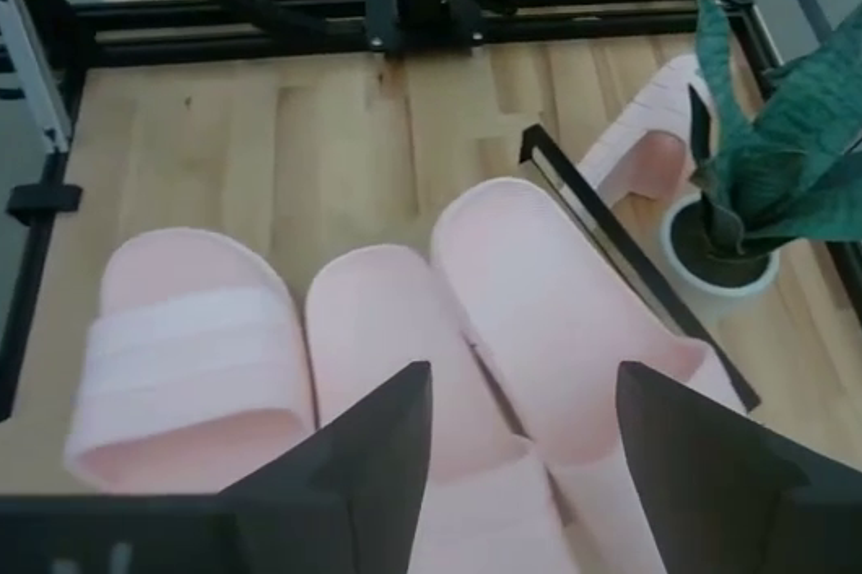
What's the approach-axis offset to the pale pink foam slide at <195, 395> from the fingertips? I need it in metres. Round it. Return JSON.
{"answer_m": 0.10}

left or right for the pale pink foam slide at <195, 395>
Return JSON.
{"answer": "left"}

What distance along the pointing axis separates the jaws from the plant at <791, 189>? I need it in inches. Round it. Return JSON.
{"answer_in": 9}

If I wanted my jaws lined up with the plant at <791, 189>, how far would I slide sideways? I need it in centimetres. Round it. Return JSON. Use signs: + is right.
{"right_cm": 19}

